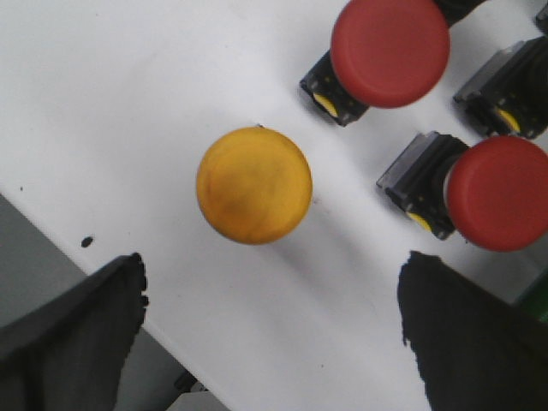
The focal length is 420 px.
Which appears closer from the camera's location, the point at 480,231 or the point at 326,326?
the point at 480,231

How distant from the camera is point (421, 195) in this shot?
177 mm

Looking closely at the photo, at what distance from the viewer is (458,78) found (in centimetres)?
21.3

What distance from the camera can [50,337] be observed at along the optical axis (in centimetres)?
7.1

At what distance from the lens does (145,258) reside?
209 mm

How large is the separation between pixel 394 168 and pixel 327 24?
0.255 ft

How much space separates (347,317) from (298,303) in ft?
0.09

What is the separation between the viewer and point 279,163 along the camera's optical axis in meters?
0.14

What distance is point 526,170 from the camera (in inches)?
5.51

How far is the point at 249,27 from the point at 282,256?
0.11 meters

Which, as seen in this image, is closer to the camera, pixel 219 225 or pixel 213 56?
pixel 219 225

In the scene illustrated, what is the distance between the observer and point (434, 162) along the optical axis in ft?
0.58

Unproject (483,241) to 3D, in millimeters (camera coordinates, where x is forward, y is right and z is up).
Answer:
(143, 70, -19)

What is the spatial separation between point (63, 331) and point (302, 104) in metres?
0.16

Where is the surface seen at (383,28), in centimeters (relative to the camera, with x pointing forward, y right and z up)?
(13.4, 3.4, 5.0)

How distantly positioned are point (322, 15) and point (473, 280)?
15.6 centimetres

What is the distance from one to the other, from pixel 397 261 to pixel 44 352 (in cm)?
18.2

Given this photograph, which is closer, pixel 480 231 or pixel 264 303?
pixel 480 231

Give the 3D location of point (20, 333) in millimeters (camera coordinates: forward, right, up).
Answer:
(70, -42, -24)

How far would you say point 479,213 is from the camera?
14.1 centimetres

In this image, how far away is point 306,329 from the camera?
0.714ft
